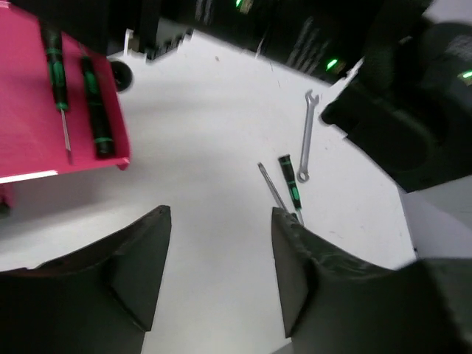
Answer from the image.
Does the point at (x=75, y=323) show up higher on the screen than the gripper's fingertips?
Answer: no
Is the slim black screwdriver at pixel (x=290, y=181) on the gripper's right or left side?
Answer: right
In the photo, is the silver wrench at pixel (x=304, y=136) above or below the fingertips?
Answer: above
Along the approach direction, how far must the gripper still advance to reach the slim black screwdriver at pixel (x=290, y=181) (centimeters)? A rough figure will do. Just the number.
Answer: 23
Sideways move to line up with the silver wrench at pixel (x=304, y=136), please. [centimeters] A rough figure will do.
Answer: 14 right
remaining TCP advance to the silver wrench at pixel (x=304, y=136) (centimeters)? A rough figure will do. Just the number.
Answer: 32
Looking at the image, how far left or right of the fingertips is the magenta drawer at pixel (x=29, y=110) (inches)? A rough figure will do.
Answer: 6 left
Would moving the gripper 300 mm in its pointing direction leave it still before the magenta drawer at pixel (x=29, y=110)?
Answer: no
